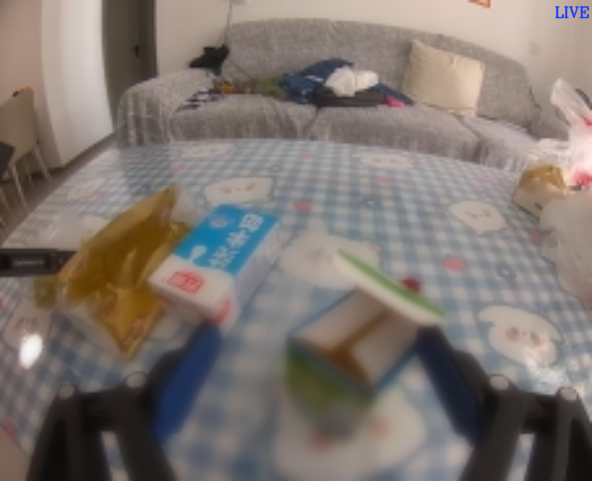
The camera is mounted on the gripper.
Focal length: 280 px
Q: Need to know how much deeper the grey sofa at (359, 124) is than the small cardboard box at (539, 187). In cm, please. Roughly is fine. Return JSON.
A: {"value_cm": 61}
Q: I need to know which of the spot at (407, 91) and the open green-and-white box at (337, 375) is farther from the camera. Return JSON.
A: {"value": "spot at (407, 91)"}
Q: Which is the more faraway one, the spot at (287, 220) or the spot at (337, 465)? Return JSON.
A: {"value": "spot at (287, 220)"}
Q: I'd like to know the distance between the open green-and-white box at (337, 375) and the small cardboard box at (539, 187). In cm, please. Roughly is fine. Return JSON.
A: {"value_cm": 45}
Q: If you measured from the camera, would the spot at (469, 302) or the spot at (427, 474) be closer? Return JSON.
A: {"value": "spot at (427, 474)"}
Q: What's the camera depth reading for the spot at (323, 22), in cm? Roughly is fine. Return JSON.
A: {"value_cm": 124}
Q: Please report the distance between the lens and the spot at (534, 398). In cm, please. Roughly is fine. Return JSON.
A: {"value_cm": 5}
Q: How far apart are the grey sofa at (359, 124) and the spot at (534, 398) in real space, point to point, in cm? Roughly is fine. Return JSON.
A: {"value_cm": 101}
